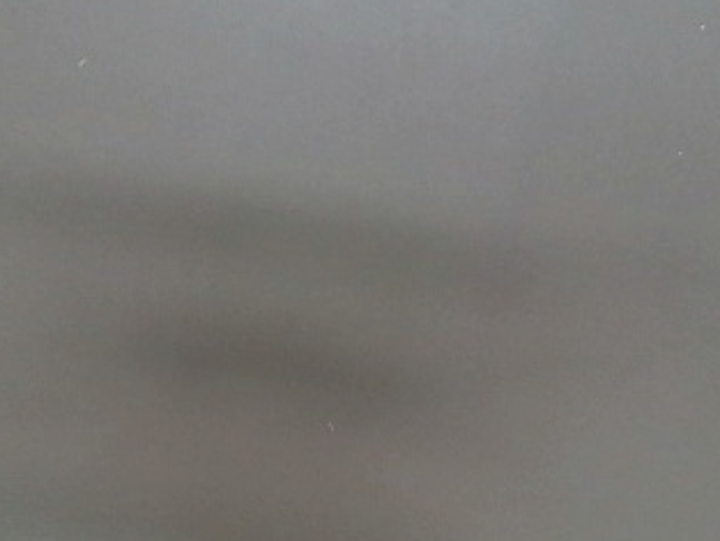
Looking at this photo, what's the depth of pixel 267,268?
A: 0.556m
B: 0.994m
A
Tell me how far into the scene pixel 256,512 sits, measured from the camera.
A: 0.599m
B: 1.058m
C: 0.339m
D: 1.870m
A
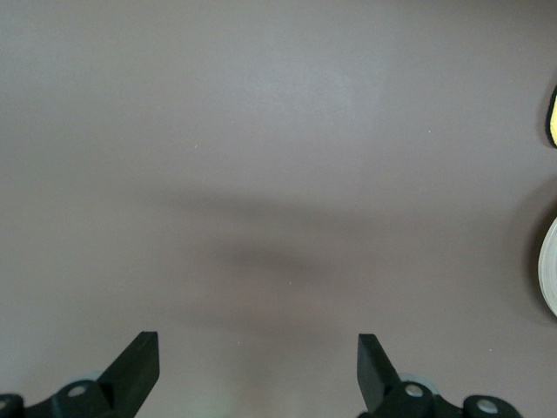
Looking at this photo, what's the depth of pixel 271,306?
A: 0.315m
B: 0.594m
B
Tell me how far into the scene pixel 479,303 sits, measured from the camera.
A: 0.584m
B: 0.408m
A
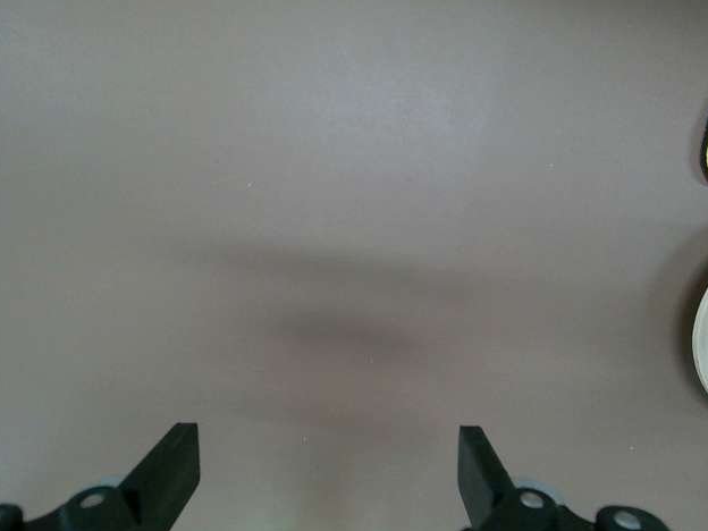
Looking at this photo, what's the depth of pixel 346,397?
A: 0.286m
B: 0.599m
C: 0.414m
B
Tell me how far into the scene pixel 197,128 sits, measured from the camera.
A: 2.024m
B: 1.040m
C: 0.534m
C
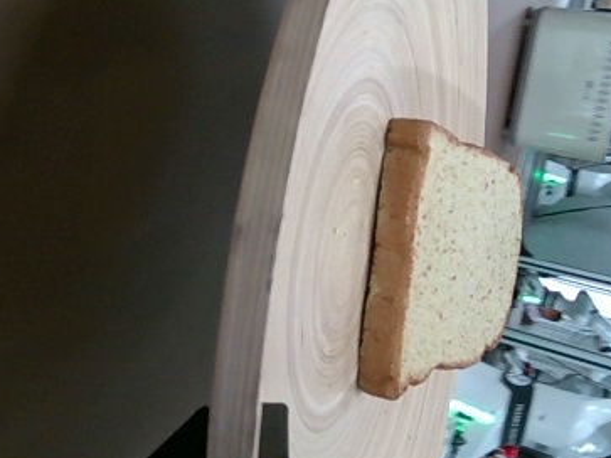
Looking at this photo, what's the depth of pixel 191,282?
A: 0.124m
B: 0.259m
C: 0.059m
B
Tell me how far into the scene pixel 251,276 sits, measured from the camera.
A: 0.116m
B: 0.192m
A
